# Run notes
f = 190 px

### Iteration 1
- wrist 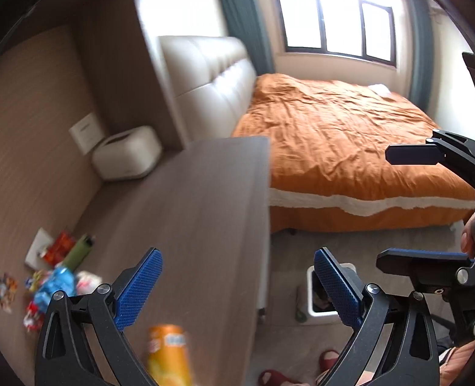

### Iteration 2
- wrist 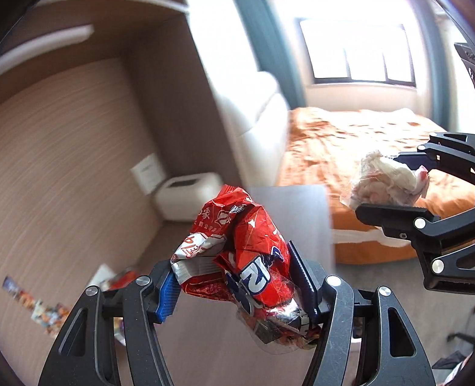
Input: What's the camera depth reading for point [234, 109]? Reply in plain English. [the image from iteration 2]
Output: The camera's distance to point [234, 109] comes out to 26.1 in.

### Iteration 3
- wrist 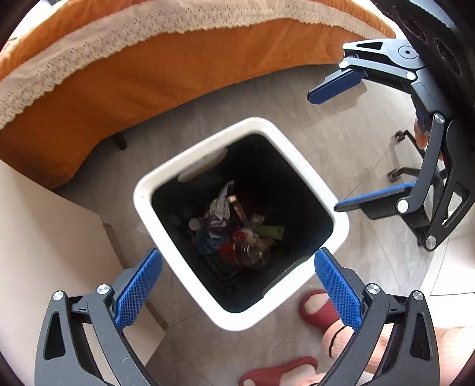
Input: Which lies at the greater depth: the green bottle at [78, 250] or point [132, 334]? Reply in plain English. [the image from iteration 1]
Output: Of the green bottle at [78, 250] and point [132, 334], the one sitting further away is the green bottle at [78, 250].
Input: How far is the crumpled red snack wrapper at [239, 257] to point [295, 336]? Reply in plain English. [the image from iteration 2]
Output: The real-world distance between the crumpled red snack wrapper at [239, 257] and point [295, 336] is approximately 1.8 in.
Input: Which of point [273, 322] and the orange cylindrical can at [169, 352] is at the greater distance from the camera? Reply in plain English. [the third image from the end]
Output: Seen from the camera, of point [273, 322] and the orange cylindrical can at [169, 352] the further one is point [273, 322].
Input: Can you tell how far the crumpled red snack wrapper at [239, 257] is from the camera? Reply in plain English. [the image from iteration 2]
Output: From where the picture was taken, the crumpled red snack wrapper at [239, 257] is about 3.1 in away.
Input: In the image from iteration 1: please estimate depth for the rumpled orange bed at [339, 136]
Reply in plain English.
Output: The camera sees the rumpled orange bed at [339, 136] at a depth of 34.2 in.
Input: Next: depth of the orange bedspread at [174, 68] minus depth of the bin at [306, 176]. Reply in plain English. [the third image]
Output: The depth gap between the bin at [306, 176] and the farther orange bedspread at [174, 68] is 4.4 in.
